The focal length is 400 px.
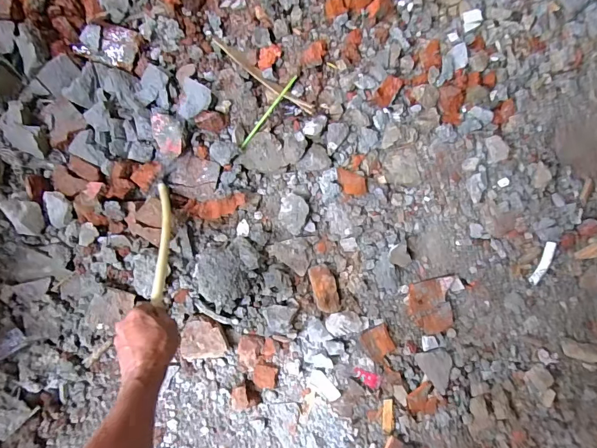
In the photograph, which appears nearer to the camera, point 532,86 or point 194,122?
point 194,122

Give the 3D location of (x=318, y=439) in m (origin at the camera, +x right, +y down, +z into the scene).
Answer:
(0.040, 0.437, 0.809)

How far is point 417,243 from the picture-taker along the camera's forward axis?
870 millimetres

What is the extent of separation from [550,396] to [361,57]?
0.844 meters

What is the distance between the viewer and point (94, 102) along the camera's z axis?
0.830 m

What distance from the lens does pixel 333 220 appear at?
864mm

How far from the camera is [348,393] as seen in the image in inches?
32.33

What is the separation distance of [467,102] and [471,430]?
70.7 cm

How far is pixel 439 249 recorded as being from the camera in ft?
2.806

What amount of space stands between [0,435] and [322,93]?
880 mm

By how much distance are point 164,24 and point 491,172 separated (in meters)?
0.769

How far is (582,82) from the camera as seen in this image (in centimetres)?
93.7

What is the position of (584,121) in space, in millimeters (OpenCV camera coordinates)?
(670, -241, 935)

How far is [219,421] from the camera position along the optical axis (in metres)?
0.806

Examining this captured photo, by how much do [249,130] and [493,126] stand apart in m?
0.537

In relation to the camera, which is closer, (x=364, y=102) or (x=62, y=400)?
(x=62, y=400)

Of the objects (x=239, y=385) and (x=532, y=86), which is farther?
(x=532, y=86)

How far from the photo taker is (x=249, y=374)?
81.9 cm

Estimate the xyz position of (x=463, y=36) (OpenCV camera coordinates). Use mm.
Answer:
(381, -434, 923)

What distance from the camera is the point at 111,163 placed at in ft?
2.684

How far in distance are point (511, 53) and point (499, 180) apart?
0.309m
